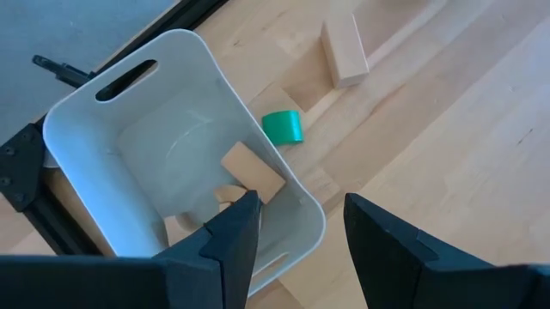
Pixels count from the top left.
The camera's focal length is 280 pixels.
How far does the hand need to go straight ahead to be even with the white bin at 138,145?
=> 6.8 inches.
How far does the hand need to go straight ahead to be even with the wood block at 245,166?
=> 5.9 inches.
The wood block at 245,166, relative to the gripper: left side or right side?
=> Left.
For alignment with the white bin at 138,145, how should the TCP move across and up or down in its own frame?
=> Left 6.0 inches, then down 1.1 inches.
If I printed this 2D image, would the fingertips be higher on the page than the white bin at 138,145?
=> No.
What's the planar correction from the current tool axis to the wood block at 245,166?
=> Left 1.6 inches, then down 1.7 inches.
